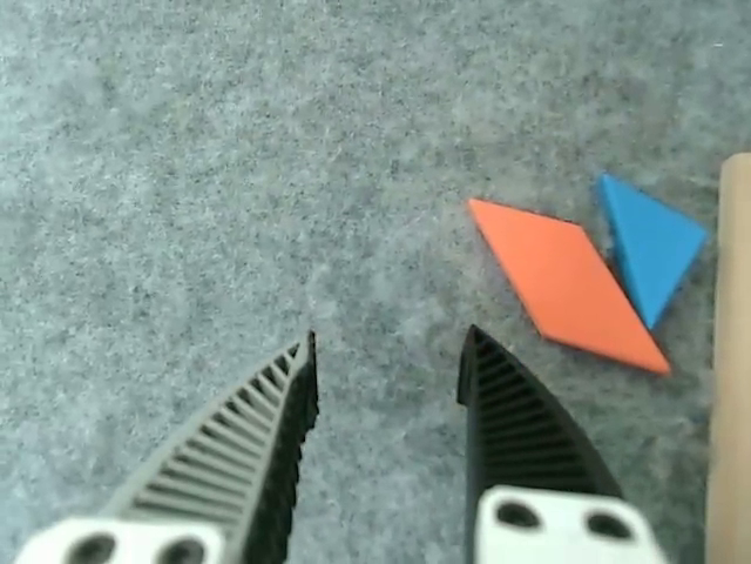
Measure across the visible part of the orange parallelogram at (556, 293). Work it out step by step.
Real size ≈ 2.7 cm
Endpoints: (528, 312), (605, 263)
Size in the image = sqrt((605 - 528)^2 + (312 - 263)^2) = 91 px
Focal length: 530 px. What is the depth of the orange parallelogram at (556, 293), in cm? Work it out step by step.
Distance from the camera = focal length * real size / size in the image = 530 * 2.7 / 91 = 15.7 cm
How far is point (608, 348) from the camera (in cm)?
15.3
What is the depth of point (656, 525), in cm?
14.9
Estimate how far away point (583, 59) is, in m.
0.183
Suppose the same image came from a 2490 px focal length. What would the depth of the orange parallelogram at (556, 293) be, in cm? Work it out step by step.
Distance from the camera = focal length * real size / size in the image = 2490 * 2.7 / 91 = 73.9 cm
